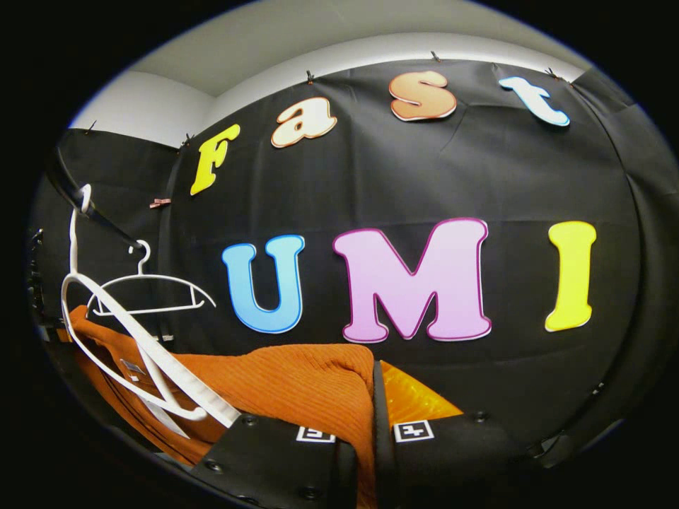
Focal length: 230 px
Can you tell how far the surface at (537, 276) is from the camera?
The range from the camera to the surface at (537, 276) is 33.2 cm.
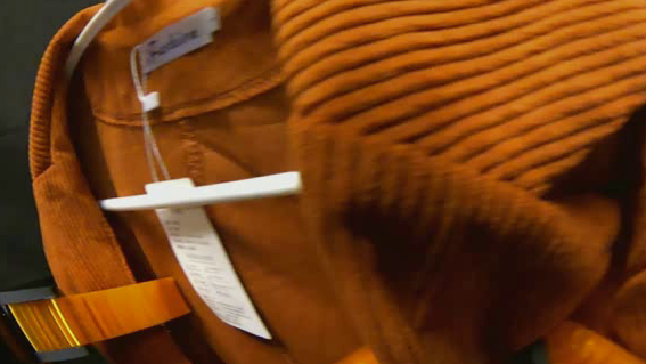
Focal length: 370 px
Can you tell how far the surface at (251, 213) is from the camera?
The range from the camera to the surface at (251, 213) is 13.2 cm.
